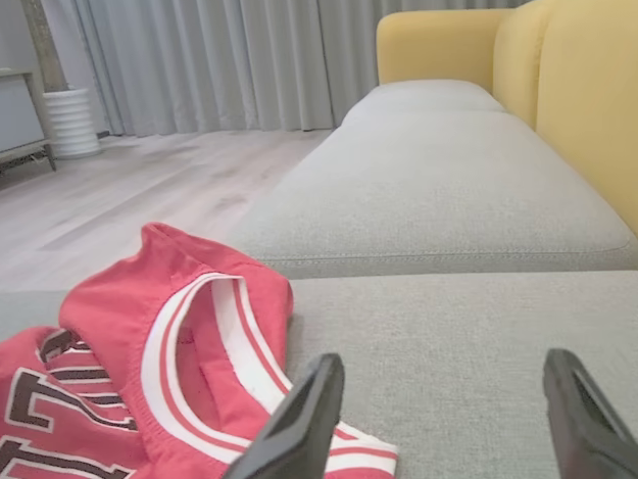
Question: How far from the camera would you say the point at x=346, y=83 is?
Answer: Around 3734 mm.

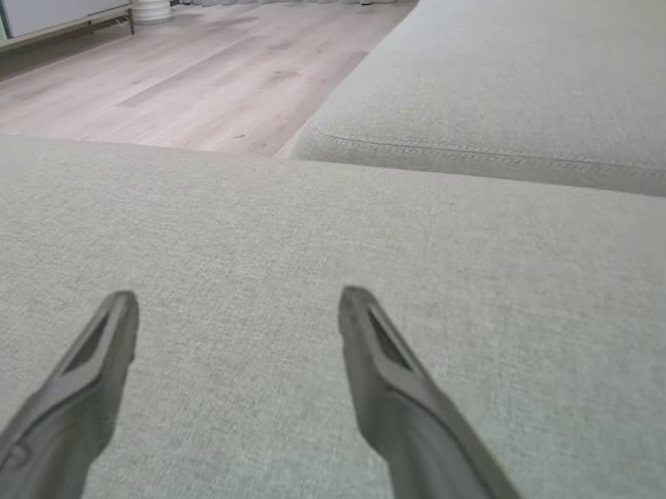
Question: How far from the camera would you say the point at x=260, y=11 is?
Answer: Around 3350 mm.

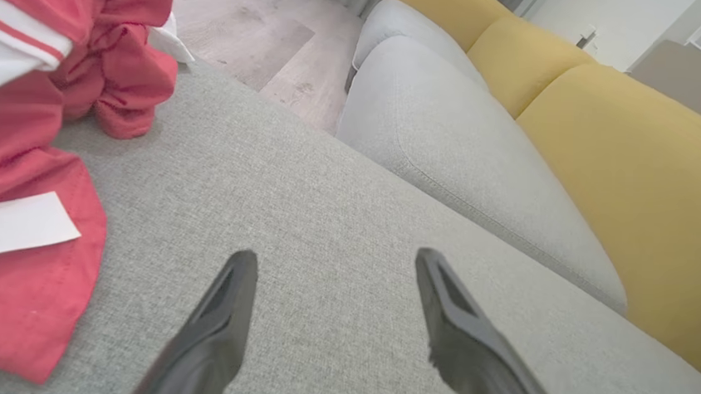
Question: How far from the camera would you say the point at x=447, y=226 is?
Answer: Around 392 mm.

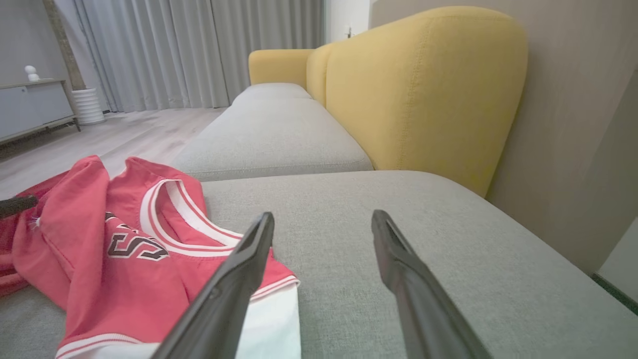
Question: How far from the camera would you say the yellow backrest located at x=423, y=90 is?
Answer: Around 535 mm.

